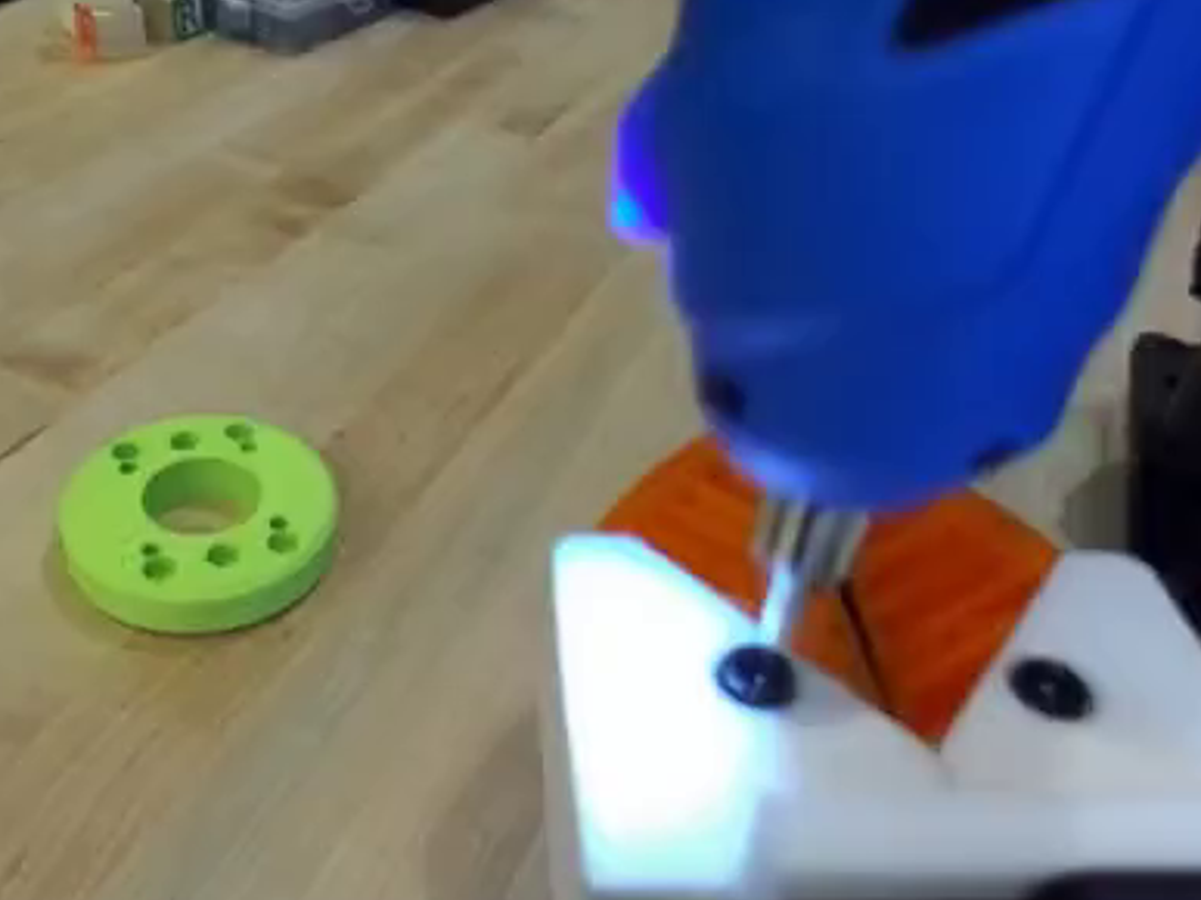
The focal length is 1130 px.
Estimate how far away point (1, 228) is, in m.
0.520
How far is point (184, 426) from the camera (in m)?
0.396
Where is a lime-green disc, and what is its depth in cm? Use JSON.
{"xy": [197, 510], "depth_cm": 38.8}
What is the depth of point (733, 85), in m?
0.086
